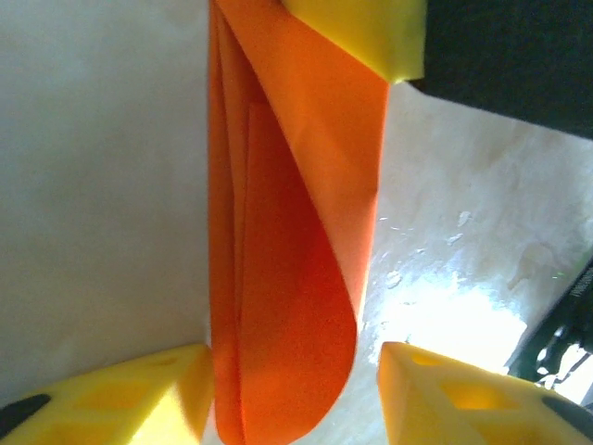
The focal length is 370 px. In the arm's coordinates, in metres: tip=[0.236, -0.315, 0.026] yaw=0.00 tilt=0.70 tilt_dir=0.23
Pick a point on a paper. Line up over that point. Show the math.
Paper: at (287, 278)
Where the gripper would land: (272, 341)
Gap right in the picture: about 0.006 m
Gap up in the picture: about 0.017 m
Picture right, in the arm's axes = (cos(yaw), sin(yaw)) = (cos(0.00), sin(0.00)) = (1.000, 0.000)
Picture up, in the arm's axes = (-sin(yaw), cos(yaw)) = (0.000, 1.000)
Move = gap right * picture right + gap up * picture up = 0.006 * (1.000, 0.000) + 0.017 * (0.000, 1.000) = (0.006, 0.017) m
New position = tip + move = (0.236, -0.315) + (0.006, 0.017) = (0.242, -0.298) m
Length of the move = sqrt(0.006^2 + 0.017^2) = 0.018 m
Lined up before moving (within 0.02 m)? 0.018 < 0.02, so yes
